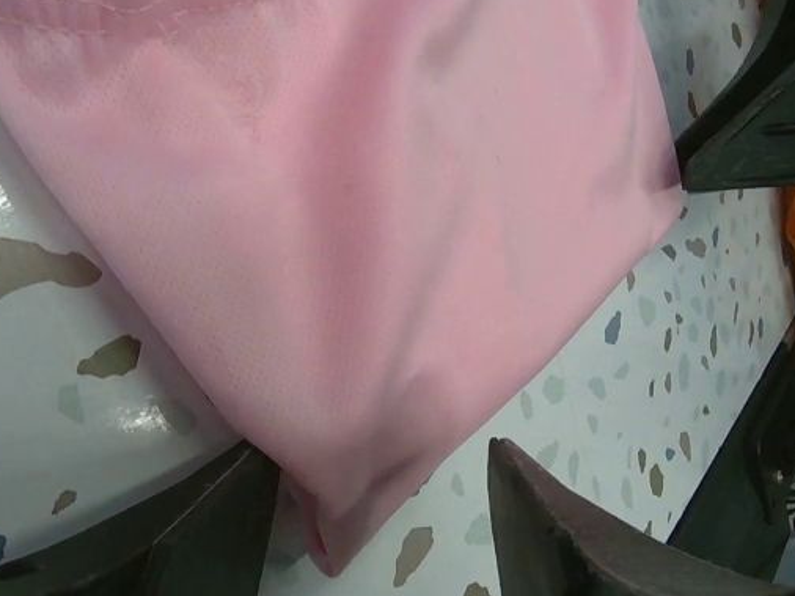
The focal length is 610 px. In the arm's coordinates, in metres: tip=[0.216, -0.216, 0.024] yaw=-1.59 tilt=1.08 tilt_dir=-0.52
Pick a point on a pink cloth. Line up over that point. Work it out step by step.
Pink cloth: at (366, 186)
Where the gripper would land: (362, 448)
Offset right in the picture ≈ -0.001 m
Offset up in the picture ≈ 0.066 m
Picture right, in the arm's axes = (cos(yaw), sin(yaw)) = (cos(-1.59), sin(-1.59)) = (-0.019, -1.000)
Picture up, in the arm's axes = (-sin(yaw), cos(yaw)) = (1.000, -0.019)
Move = offset right * picture right + offset up * picture up = -0.001 * (-0.019, -1.000) + 0.066 * (1.000, -0.019) = (0.066, 0.000) m
Goal = tip + move = (0.216, -0.216) + (0.066, 0.000) = (0.282, -0.216) m
Distance to move = sqrt(0.066^2 + 0.000^2) = 0.066 m
Lined up to begin with (within 0.02 m)? 0.066 >= 0.02, so no
